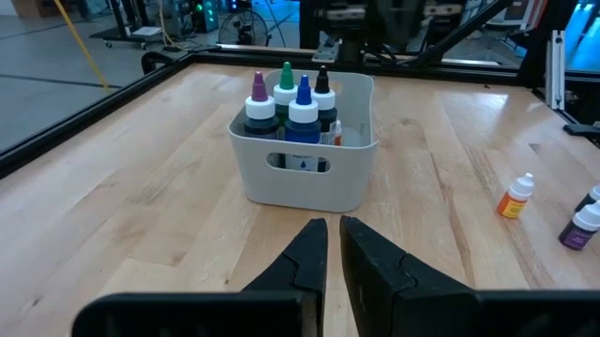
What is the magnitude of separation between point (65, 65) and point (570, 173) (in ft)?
13.976

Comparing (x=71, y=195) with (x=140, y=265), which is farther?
(x=71, y=195)

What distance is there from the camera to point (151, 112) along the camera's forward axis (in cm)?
49.5

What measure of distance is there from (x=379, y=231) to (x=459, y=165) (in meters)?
0.170

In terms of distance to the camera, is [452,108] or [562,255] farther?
[452,108]

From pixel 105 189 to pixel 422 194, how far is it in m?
0.352

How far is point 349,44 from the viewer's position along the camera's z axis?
0.647 m

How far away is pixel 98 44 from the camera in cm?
398.8

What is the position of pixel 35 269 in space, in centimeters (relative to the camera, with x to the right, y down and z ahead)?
(-22.2, 8.1, 25.0)

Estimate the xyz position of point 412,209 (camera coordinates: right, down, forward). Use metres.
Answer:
(0.116, 0.039, 0.316)

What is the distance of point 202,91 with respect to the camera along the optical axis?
57.6 cm

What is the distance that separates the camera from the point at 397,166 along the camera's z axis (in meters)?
0.380

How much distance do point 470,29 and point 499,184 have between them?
1.276 feet

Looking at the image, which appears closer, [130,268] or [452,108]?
[130,268]

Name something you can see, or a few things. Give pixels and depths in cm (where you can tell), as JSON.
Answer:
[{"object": "thin slit", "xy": [334, 232]}, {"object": "tray", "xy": [305, 178], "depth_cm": 28.6}]

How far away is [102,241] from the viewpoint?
0.275 meters

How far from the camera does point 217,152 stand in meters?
0.401

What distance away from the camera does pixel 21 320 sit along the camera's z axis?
216mm
